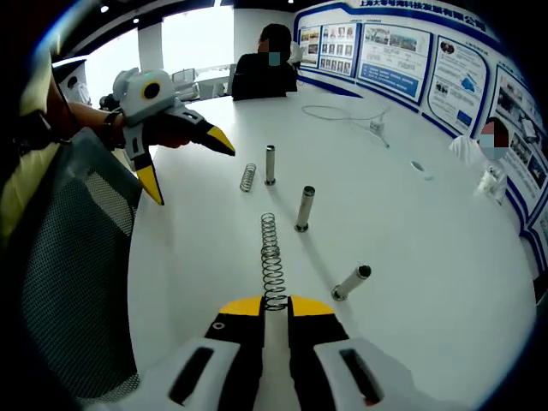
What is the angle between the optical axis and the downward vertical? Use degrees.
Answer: 43
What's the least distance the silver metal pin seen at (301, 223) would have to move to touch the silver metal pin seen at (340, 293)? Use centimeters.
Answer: 7.4
